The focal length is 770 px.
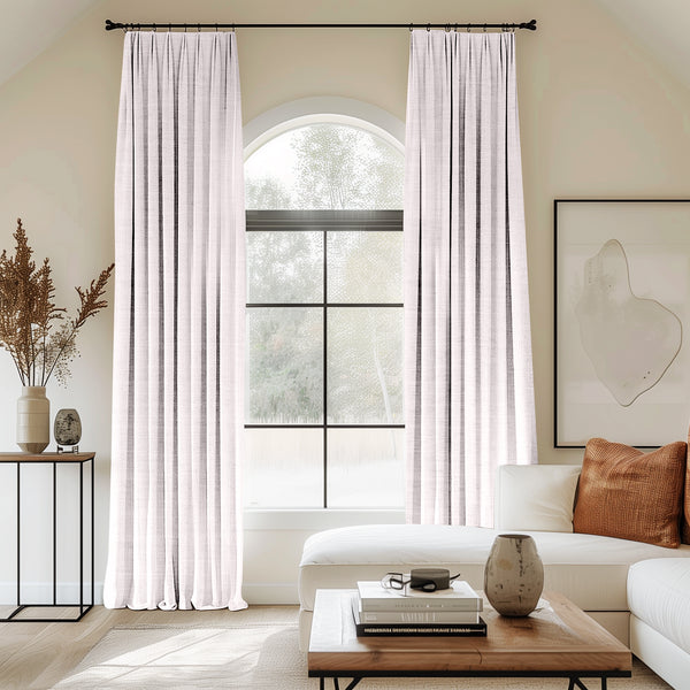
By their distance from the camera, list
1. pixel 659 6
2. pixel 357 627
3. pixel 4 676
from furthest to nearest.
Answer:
pixel 659 6 → pixel 4 676 → pixel 357 627

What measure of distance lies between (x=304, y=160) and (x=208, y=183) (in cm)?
55

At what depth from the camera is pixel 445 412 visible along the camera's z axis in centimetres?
377

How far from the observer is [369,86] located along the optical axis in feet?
12.9

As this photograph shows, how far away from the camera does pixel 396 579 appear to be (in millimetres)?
2135

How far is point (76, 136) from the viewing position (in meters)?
3.91

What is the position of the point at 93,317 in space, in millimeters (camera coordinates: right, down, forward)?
(-1279, -138, 3906)

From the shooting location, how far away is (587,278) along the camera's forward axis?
389 cm

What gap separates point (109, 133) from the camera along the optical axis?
391 centimetres

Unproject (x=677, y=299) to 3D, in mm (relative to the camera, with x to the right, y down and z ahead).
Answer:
(1682, -230, 3877)

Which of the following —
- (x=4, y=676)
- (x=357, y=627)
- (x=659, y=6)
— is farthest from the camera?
(x=659, y=6)

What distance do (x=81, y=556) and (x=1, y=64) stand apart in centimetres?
241

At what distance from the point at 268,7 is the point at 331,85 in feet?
1.68

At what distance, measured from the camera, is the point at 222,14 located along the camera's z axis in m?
3.92

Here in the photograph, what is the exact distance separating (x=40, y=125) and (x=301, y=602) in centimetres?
269

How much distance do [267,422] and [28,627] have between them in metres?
1.45

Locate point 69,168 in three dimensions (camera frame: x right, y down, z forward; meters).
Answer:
(-1.40, -0.90, 3.90)

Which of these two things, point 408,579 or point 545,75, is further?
point 545,75

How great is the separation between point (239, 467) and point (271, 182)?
1496mm

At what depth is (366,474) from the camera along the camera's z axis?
401 centimetres

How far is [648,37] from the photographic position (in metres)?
3.82

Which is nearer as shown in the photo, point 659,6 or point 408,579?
point 408,579

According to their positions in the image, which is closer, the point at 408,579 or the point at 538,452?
the point at 408,579
